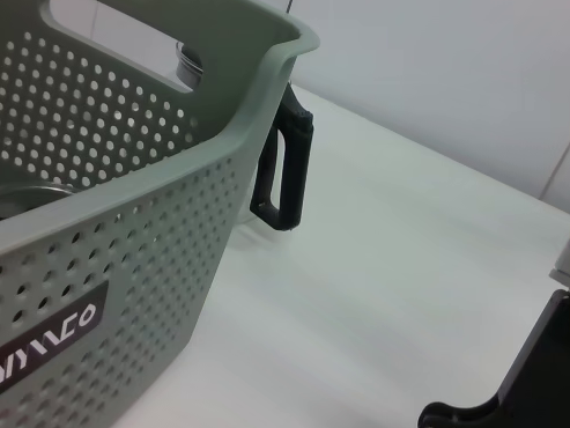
Input: Need to know the nearer one: the point at (194, 307) or the point at (375, 42).
Output: The point at (194, 307)
Input: Find which of the point at (472, 139) and the point at (248, 302) lies farther from the camera.
Output: The point at (472, 139)
Input: At what distance from the camera does the point at (421, 347) appear?
Output: ~0.492 m
Input: For this image, is the point at (465, 414) less than 0.5 m away from the camera? (yes/no)
Output: Yes
Input: What distance separates the point at (456, 122) from the camera?
Output: ~0.903 m
Input: I need the actual distance from the point at (375, 42) to the point at (472, 139), not the on-screen one.
Output: ~0.177 m
